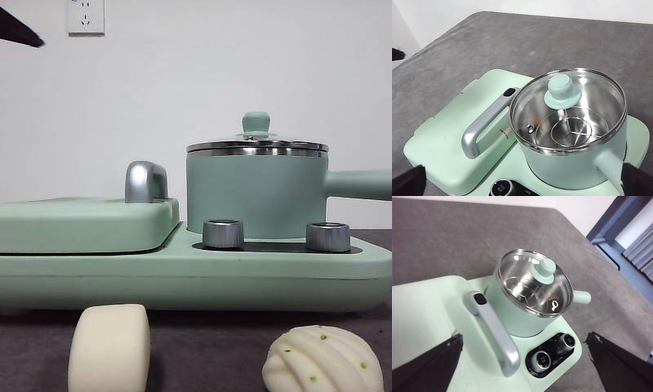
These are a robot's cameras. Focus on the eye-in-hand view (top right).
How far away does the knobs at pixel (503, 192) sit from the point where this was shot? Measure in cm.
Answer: about 36.7 cm
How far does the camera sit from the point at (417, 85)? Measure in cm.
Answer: about 77.8 cm
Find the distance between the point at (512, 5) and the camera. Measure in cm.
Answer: about 96.7 cm
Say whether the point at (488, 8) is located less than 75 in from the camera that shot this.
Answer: yes
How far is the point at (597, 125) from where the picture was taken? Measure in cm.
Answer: about 36.8 cm
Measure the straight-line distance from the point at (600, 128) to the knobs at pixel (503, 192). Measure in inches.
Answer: about 6.2 in
